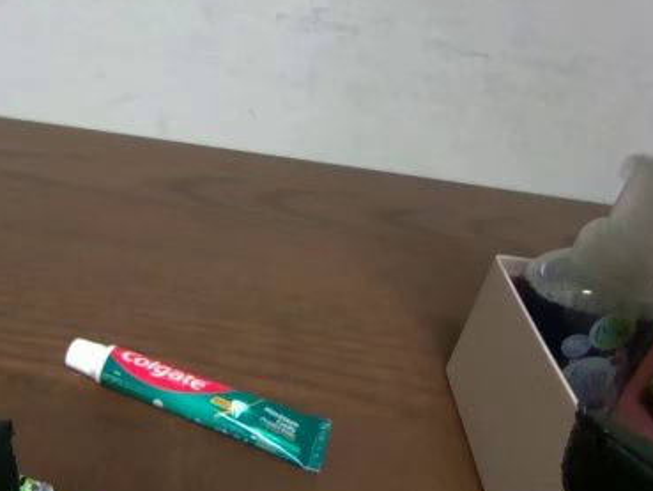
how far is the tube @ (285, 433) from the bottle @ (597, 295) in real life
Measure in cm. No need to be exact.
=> 17
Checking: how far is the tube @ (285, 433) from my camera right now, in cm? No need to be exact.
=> 30
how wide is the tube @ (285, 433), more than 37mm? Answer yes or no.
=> no
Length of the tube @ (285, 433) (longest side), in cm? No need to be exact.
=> 15
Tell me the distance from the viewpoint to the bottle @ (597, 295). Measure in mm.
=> 284
